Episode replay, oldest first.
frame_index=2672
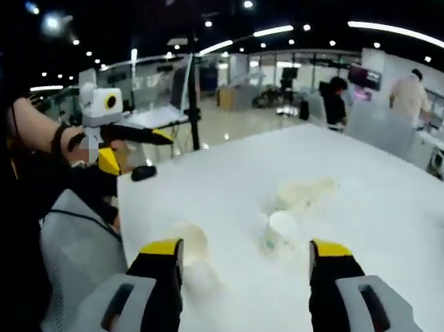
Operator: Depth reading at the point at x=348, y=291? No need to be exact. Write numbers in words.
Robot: four centimetres
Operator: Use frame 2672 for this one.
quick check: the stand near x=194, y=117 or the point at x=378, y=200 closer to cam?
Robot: the point at x=378, y=200
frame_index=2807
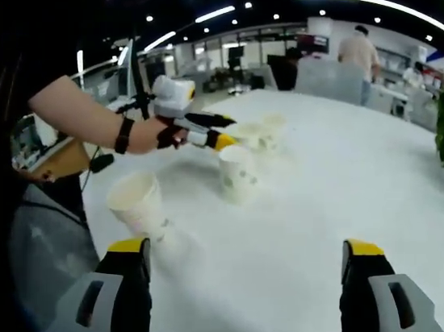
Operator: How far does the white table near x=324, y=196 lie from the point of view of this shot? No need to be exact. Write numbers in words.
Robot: twenty-six centimetres
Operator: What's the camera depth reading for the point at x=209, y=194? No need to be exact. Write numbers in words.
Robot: thirty-one centimetres
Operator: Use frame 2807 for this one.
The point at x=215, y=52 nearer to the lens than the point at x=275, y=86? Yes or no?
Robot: no
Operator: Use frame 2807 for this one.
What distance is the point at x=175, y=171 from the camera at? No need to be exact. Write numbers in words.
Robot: thirty-nine centimetres
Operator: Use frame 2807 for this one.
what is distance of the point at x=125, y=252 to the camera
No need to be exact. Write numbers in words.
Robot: eight centimetres
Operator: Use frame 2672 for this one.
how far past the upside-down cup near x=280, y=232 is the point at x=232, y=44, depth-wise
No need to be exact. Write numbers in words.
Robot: four hundred forty-eight centimetres
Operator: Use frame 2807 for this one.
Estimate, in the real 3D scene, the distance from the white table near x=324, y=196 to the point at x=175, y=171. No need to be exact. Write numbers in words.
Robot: thirty-two centimetres
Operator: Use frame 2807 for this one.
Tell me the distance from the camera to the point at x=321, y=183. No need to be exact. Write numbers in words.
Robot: twenty-nine centimetres
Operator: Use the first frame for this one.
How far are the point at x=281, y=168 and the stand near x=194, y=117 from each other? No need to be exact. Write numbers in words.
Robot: forty-six centimetres
